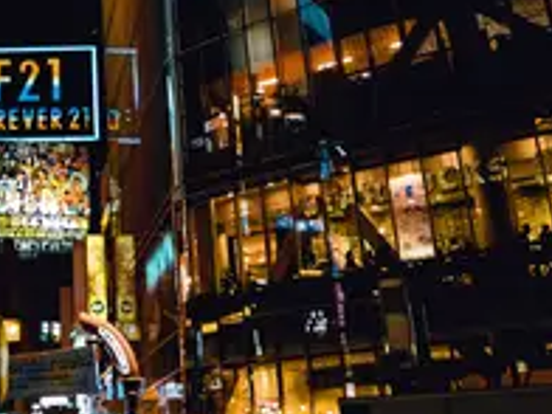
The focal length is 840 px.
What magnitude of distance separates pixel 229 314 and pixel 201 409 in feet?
10.7

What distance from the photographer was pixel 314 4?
29971 mm

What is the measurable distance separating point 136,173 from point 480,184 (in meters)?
24.4

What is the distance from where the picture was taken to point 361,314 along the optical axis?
26.8 meters

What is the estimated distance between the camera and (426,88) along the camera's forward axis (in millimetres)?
27203

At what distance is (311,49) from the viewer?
97.4ft

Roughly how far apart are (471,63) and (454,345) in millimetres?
8258

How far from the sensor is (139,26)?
4296 centimetres

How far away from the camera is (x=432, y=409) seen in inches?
678

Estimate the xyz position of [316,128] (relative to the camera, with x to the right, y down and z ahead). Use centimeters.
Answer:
(118, -259, 2832)

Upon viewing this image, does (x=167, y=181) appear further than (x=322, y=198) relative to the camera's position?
Yes

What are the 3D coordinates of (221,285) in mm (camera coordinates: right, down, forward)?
(-2002, 2722, 29723)

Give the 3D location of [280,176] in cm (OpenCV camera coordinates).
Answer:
(1, -106, 2902)

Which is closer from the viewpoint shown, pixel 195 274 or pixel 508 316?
pixel 508 316

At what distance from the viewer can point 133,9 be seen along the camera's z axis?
1764 inches

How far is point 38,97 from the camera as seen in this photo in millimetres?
19731

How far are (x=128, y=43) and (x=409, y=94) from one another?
24857mm

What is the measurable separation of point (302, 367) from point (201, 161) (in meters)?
8.06

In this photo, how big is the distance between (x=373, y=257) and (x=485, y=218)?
3378mm

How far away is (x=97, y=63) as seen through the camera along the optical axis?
2005cm
